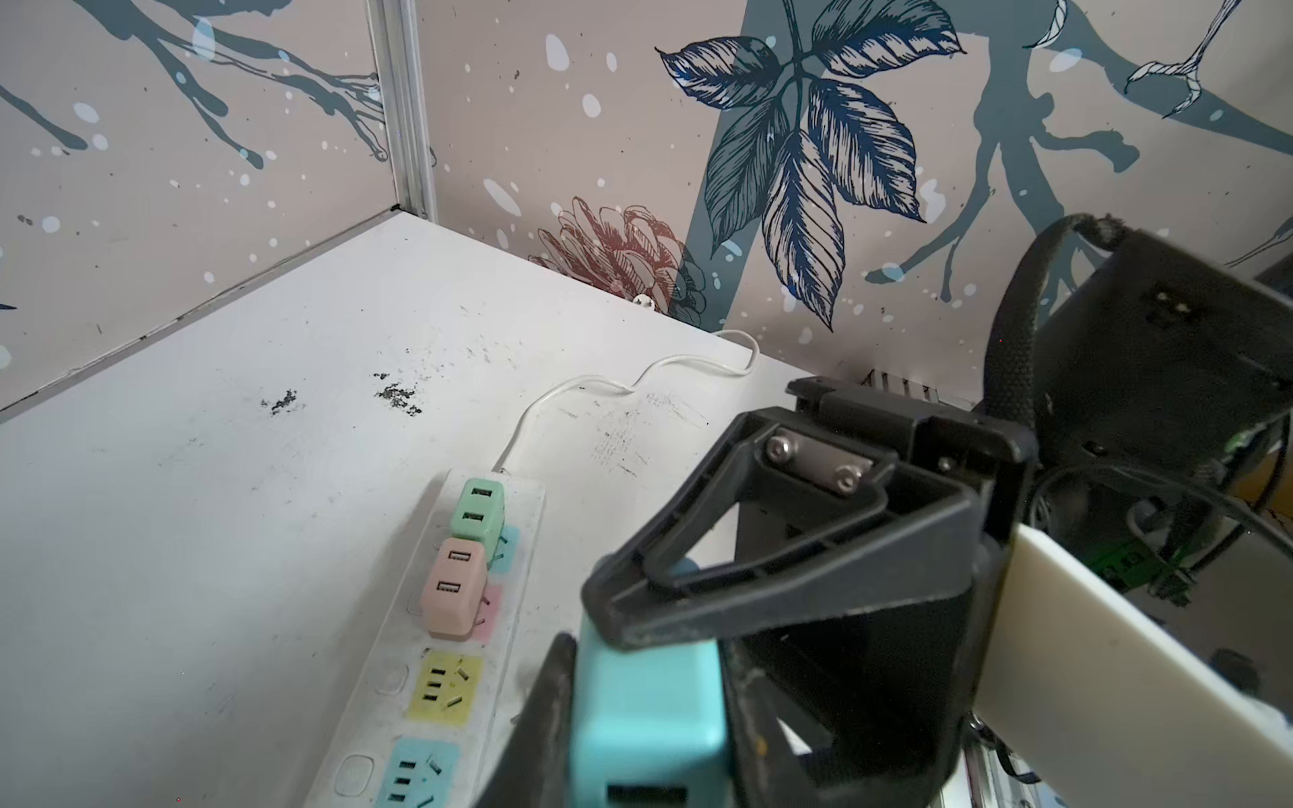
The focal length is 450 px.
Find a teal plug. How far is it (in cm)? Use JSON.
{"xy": [650, 714], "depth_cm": 6.7}
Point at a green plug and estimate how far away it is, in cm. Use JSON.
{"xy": [479, 510], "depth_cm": 29.4}
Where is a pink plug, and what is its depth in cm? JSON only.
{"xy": [455, 594], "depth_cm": 25.6}
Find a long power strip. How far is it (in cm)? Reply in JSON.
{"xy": [391, 675], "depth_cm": 26.3}
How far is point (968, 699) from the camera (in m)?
0.12
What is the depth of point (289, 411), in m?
0.40
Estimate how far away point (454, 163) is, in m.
0.66
